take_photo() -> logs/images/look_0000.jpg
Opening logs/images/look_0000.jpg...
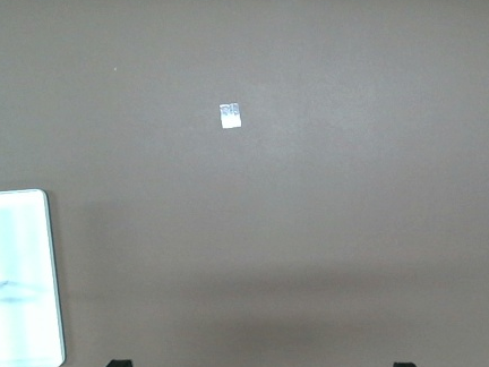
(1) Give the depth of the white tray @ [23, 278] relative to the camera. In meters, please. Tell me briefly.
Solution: 0.615 metres, roughly.
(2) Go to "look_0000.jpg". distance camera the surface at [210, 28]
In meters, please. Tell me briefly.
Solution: I'd estimate 0.583 metres.
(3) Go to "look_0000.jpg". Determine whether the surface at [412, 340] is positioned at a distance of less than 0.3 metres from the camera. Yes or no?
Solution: no
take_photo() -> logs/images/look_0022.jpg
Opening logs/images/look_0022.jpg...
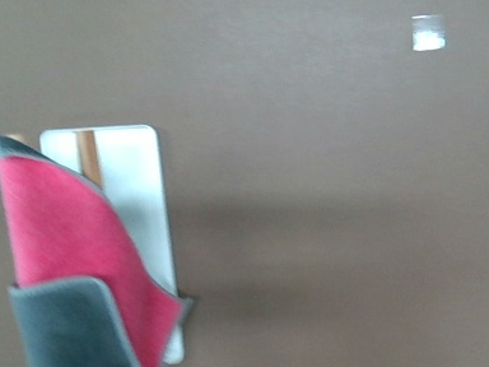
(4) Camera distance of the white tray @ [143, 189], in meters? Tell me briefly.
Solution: The white tray @ [143, 189] sits about 0.486 metres away.
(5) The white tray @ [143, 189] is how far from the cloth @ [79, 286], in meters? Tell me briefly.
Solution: About 0.139 metres.
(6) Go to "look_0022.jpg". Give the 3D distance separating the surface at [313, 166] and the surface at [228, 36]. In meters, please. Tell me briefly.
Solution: My estimate is 0.142 metres.
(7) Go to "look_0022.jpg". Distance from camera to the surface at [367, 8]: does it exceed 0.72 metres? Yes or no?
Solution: no
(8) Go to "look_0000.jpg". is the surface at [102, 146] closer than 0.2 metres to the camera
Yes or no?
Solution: no
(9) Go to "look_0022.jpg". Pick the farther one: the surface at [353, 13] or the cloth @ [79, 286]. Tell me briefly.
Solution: Probably the surface at [353, 13].
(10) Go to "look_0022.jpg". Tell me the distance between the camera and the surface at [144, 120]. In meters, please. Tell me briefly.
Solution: Estimated at 0.479 metres.
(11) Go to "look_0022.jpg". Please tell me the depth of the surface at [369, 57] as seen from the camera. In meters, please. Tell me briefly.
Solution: Maybe 0.458 metres.
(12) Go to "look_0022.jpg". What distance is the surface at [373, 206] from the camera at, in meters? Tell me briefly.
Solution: It's 0.477 metres away.
